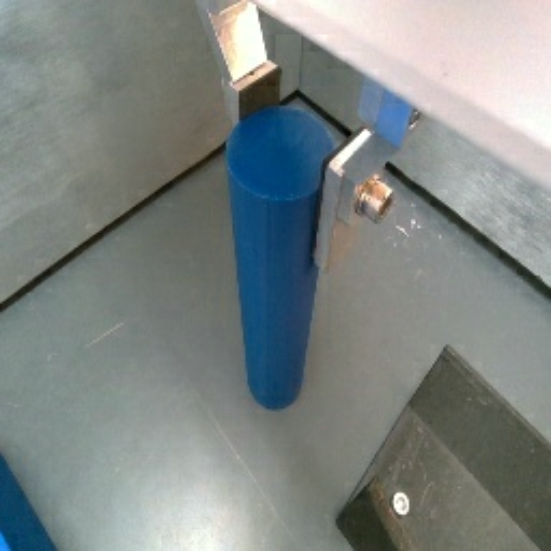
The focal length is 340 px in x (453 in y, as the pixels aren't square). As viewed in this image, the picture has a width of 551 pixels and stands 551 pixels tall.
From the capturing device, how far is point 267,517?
20.4 centimetres

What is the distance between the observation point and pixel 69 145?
10.84 inches

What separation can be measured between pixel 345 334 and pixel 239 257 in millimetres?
135

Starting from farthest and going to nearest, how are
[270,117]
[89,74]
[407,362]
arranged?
1. [89,74]
2. [407,362]
3. [270,117]

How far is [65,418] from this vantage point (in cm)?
22.7

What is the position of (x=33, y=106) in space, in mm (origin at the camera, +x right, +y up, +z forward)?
(-183, 100, 260)

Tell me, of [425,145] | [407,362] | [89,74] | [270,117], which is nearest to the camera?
[270,117]

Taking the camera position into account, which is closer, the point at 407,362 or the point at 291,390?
the point at 291,390

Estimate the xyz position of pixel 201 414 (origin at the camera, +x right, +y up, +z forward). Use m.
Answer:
(-0.046, -0.070, 0.230)

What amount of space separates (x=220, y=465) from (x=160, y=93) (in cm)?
24.8

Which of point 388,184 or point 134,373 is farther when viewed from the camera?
point 388,184

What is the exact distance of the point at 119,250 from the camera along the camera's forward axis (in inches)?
11.50

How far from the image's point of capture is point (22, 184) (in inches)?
10.29

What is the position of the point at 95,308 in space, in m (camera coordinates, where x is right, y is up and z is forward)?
(-0.137, -0.018, 0.265)

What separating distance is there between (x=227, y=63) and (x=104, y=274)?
20.1cm

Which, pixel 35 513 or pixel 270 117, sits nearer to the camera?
pixel 270 117

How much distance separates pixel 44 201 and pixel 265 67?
0.729ft

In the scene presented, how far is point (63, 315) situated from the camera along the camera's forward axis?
0.861 feet

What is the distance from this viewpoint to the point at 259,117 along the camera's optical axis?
0.143 meters

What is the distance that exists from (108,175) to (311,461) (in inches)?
9.53

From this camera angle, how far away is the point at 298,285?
6.12 inches

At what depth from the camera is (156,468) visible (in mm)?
215

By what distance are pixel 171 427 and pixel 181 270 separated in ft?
0.326
